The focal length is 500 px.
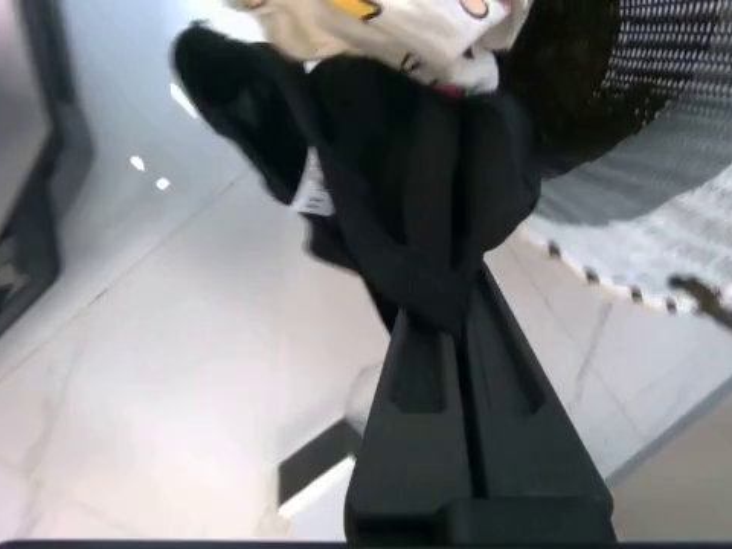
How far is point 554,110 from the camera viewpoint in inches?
25.62

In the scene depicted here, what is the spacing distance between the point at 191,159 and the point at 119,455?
0.52 meters

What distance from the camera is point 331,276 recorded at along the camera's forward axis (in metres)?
0.77

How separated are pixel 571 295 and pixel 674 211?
0.44 m

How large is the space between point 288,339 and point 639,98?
1.995 ft

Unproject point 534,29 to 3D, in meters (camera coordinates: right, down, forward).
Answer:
(0.219, -0.317, 0.619)

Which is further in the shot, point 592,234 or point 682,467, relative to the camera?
point 682,467

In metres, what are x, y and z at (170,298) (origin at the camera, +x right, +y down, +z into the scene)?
(-0.286, 0.035, 0.750)

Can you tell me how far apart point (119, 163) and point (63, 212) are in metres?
0.10

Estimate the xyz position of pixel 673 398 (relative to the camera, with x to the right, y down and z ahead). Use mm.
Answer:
(651, 264, 989)

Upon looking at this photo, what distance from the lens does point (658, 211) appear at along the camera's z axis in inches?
16.97

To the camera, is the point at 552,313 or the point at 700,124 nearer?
the point at 700,124

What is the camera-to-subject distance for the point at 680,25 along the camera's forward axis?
0.56 m

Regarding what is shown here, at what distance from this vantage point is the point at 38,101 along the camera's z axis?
0.41 m

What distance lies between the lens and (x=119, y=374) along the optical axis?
31.05 inches

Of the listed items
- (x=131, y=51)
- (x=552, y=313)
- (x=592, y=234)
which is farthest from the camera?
(x=552, y=313)

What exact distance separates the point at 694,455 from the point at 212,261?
1013 mm

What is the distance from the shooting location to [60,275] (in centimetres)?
71.1

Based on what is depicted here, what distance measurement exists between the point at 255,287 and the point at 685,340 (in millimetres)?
826

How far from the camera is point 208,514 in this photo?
934mm

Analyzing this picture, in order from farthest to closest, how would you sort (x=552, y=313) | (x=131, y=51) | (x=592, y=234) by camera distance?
(x=552, y=313) > (x=131, y=51) > (x=592, y=234)

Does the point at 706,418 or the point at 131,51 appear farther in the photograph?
the point at 706,418

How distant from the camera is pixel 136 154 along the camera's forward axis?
65.9 centimetres
